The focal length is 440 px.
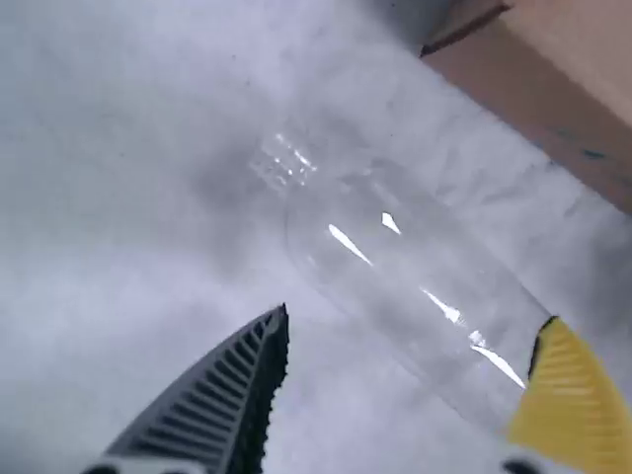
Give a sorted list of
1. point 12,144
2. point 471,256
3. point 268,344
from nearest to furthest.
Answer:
1. point 268,344
2. point 12,144
3. point 471,256

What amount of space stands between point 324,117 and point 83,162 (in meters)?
0.078

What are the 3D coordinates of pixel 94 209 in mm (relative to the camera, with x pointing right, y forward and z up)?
(-72, 145, 9)

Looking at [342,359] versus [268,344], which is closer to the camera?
[268,344]

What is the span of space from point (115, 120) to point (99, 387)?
93 millimetres

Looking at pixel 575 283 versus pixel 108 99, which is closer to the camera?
pixel 108 99

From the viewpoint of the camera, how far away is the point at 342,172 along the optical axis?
5.92 inches

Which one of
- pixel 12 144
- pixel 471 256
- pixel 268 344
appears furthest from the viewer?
pixel 471 256

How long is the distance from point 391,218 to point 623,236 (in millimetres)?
87

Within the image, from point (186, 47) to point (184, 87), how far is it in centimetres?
1.2

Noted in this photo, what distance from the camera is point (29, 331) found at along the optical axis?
0.151m

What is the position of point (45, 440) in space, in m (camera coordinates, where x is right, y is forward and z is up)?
(-0.098, 0.161, -0.073)

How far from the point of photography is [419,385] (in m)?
0.172

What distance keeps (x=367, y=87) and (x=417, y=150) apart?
0.027 metres

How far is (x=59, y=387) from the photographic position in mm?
157

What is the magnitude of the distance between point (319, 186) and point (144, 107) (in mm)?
61

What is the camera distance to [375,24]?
0.141 meters

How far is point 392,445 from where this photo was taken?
0.581 ft

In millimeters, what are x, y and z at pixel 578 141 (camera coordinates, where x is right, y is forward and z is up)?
(78, 132, 29)

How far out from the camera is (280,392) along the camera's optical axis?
168 millimetres

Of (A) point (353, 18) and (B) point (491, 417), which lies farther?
(B) point (491, 417)

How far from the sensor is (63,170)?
14.2 centimetres

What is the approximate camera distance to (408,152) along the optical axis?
5.94 inches
